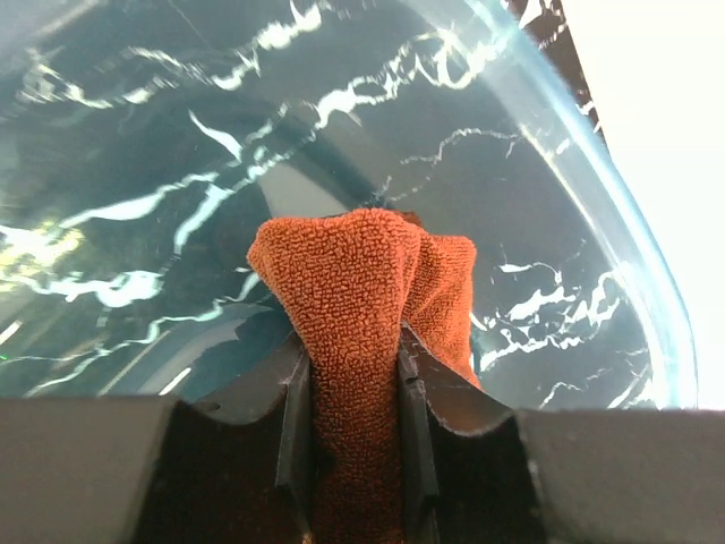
How far is pixel (x=530, y=198) from where the picture was taken? Give it in centimeters. Digits only.

22.7

How far is pixel (x=514, y=169) from where the picture was taken? Give it in centimeters. Digits only.

22.2

How far is pixel (x=656, y=204) from where the picture was taken? Give it in centimeters. Digits only.

25.2

How far is pixel (x=296, y=149) from where the picture was taken? Give it in centimeters. Digits only.

17.9

How far is pixel (x=116, y=278) from where the picture was taken? Give it in centimeters. Digits only.

15.8

How far is pixel (x=513, y=406) from where the picture was taken? Give it in centimeters. Digits only.

23.2

camera to pixel (x=428, y=509) distance pls
Give it in centimeters. Digits only.

7.2

